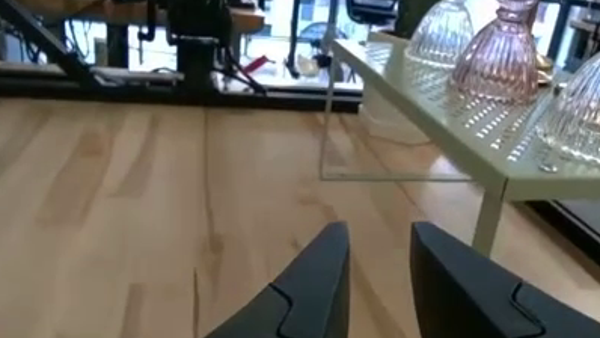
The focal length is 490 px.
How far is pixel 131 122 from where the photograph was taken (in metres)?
0.65

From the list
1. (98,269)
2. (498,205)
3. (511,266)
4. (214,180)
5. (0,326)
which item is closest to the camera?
(498,205)

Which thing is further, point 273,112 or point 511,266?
point 273,112

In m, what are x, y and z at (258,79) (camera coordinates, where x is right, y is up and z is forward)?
(-0.066, 0.149, 0.819)

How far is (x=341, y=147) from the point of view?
642mm

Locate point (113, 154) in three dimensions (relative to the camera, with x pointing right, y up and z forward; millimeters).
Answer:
(-201, 16, 554)

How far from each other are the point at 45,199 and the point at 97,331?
186 mm

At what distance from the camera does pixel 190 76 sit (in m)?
0.72

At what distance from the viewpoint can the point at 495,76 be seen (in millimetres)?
335

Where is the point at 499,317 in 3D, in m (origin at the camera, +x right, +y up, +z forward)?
(0.027, -0.020, 0.063)

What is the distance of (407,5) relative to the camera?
0.63 meters

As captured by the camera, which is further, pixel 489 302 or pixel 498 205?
pixel 498 205

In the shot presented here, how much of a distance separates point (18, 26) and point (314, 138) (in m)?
0.41

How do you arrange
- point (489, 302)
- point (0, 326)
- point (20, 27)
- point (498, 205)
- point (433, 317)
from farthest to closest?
point (20, 27), point (0, 326), point (498, 205), point (433, 317), point (489, 302)

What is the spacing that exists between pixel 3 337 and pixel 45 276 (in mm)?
60

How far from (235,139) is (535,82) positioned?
385 millimetres

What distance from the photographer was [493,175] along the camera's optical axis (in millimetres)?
220

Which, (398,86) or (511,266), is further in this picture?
(511,266)

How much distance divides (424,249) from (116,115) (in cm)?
64.3

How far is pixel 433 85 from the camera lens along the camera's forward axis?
0.36 m

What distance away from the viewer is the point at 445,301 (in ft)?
0.27

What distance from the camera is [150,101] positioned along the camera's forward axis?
72.6 cm

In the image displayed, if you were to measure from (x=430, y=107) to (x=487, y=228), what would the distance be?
0.10 metres
